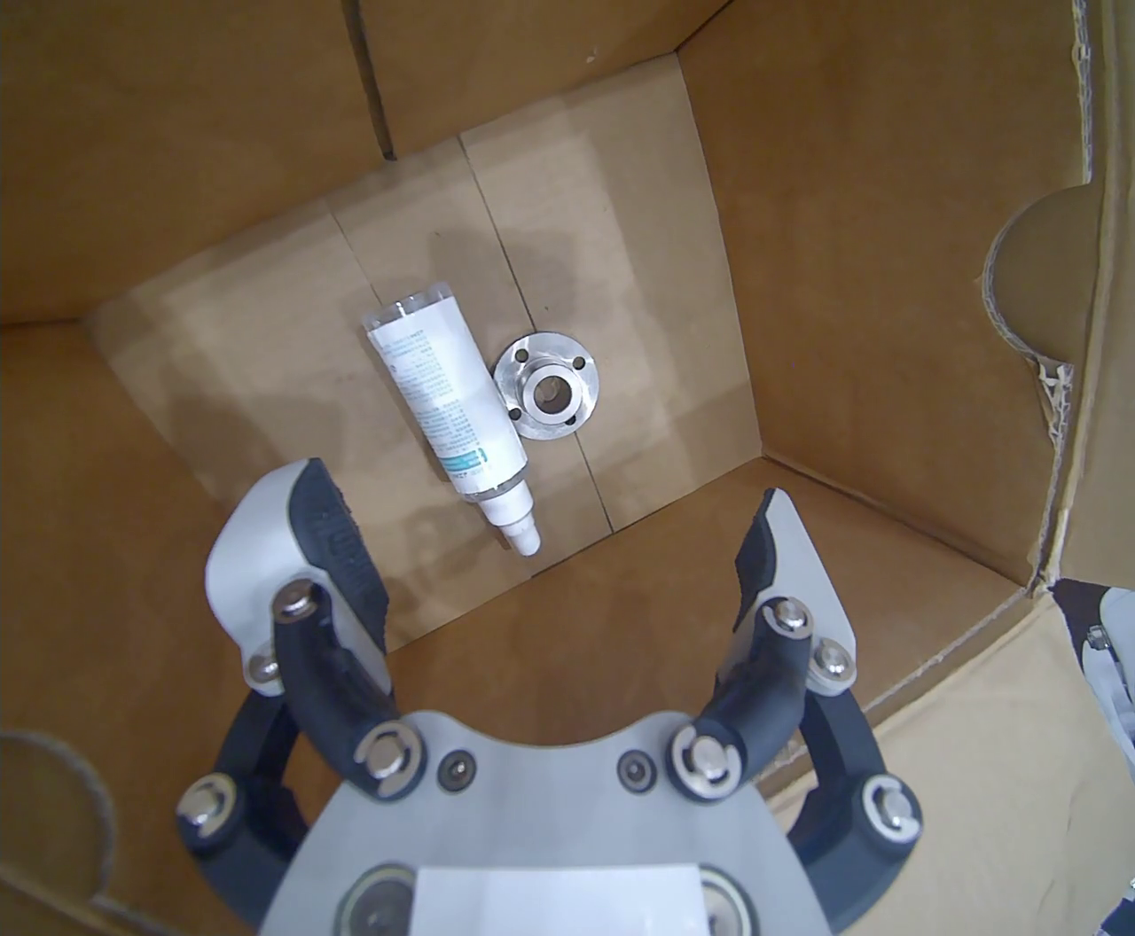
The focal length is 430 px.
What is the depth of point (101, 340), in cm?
17.0
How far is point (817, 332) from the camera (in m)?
0.200
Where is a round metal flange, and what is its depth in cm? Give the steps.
Position in the image: (557, 385)
Opposite edges: (529, 335), (571, 432)
Size in the image = sqrt((571 - 529)^2 + (432 - 335)^2) = 106 px
Real size: about 5.5 cm
Distance from the camera = focal length * real size / size in the image = 430 * 5.5 / 106 = 22.3 cm
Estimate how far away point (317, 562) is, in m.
0.089
